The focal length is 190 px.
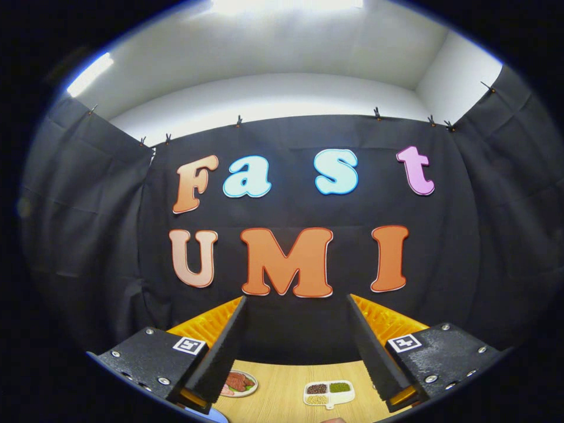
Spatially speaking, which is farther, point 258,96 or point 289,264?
point 258,96

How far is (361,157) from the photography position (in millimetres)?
783

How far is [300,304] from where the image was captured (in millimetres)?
650

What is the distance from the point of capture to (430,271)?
0.59 metres

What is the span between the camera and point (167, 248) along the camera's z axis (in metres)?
0.86

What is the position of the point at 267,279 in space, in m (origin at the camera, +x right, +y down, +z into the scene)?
(-0.062, 0.303, 0.703)

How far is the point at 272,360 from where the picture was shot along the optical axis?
0.58 m

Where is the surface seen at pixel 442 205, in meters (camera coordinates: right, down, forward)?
(0.731, -0.040, 0.656)

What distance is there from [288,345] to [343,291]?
0.36 metres

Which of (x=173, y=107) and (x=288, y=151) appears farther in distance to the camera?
(x=173, y=107)

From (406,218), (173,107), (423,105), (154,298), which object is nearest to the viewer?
(406,218)

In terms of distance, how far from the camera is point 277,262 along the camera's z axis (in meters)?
0.71

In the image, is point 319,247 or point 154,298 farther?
point 154,298

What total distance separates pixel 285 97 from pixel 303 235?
98.2 centimetres

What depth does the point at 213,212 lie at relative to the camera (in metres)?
0.84

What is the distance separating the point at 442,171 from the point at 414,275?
612 millimetres

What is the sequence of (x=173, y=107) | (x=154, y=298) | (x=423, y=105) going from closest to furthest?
(x=154, y=298) → (x=423, y=105) → (x=173, y=107)

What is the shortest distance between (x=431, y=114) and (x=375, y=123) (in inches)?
24.29

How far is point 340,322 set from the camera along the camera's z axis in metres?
0.60

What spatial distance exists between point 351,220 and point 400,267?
30.1cm

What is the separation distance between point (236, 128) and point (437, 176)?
1.09m

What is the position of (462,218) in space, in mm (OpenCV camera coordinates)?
(862, 28, 617)

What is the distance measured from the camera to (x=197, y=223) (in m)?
0.85
